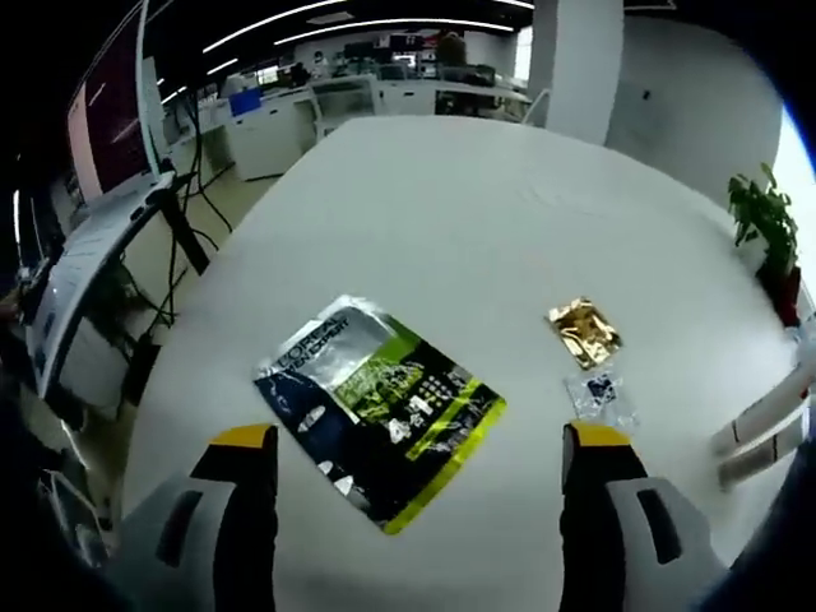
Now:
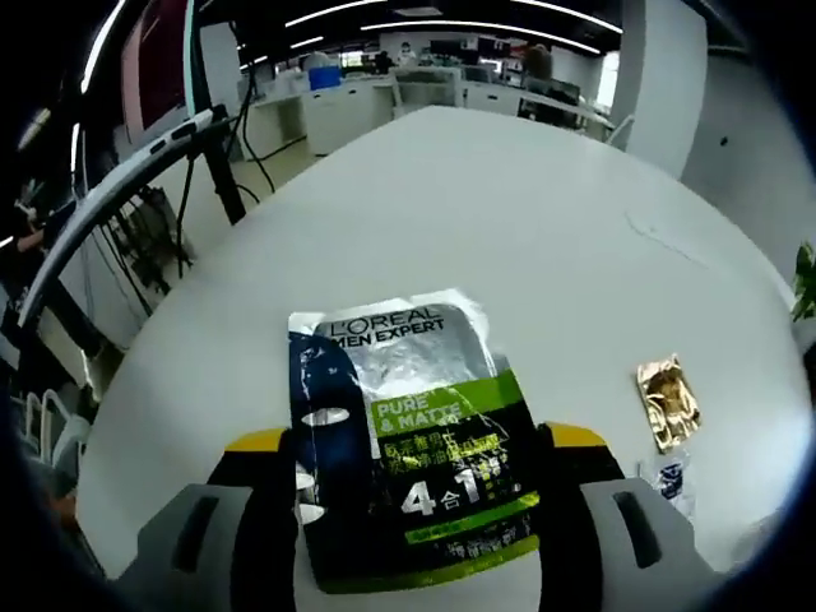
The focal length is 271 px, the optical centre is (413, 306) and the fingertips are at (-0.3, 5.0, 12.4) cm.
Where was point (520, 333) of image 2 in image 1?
[440, 309]
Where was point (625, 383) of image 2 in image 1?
[539, 325]
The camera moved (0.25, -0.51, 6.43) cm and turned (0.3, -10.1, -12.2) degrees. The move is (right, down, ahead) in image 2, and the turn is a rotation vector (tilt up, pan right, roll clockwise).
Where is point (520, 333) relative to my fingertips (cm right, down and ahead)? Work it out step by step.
In image 1: (440, 309)
Lens distortion: too large to triangulate
Estimated depth ≈ 16.2 cm
Right of the camera ≈ 6.8 cm
Down from the camera ≈ 1.7 cm
Offset = (right, down, depth) - fingertips = (6.8, 1.7, 16.2) - (-0.3, 5.0, 12.4) = (7.1, -3.3, 3.8) cm
Is that point where the fingertips would close? no
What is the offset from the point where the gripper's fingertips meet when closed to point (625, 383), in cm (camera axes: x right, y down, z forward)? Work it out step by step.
In image 1: (539, 325)
Lens distortion: too large to triangulate
Estimated depth ≈ 13.2 cm
Right of the camera ≈ 13.9 cm
Down from the camera ≈ 5.0 cm
Offset = (right, down, depth) - fingertips = (13.9, 5.0, 13.2) - (-0.3, 5.0, 12.4) = (14.2, 0.0, 0.8) cm
Is that point where the fingertips would close? no
